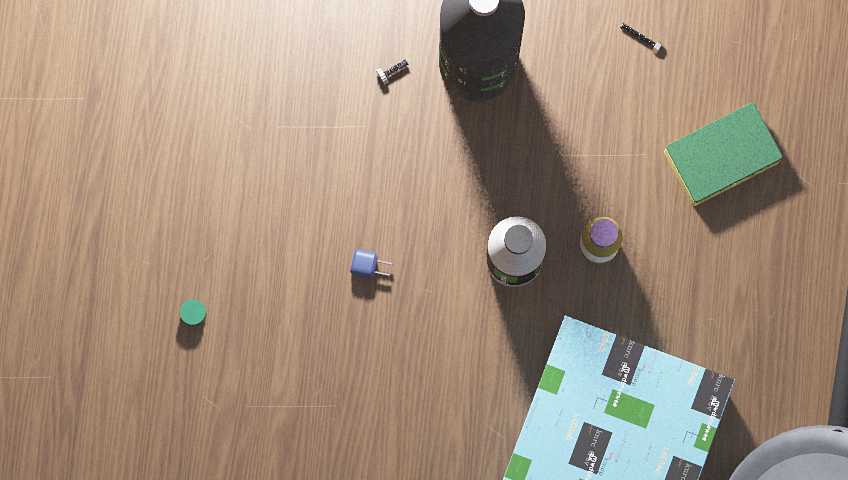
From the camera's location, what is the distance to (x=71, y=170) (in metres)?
3.188

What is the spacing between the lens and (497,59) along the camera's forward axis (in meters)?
2.996

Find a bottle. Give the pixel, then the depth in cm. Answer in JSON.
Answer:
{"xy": [515, 251], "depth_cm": 302.1}

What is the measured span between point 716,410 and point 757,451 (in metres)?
0.083

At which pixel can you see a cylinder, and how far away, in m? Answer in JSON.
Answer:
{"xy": [193, 313], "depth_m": 3.144}

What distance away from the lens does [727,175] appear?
10.350 ft

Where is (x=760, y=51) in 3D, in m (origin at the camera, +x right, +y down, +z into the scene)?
(0.375, -0.210, 3.209)

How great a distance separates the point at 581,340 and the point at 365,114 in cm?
36.5

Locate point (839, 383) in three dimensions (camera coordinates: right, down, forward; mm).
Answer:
(448, 155, 3102)

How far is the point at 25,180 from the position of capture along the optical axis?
10.455ft

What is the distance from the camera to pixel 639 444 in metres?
3.045

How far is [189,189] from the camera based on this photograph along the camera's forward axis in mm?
3185

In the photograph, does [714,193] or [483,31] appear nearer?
[483,31]

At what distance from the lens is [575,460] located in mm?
3042

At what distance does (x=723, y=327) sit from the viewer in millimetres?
3163

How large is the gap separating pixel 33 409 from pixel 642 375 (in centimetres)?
66.7

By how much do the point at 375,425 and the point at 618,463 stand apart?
0.281 metres

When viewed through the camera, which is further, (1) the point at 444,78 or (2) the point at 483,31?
(1) the point at 444,78
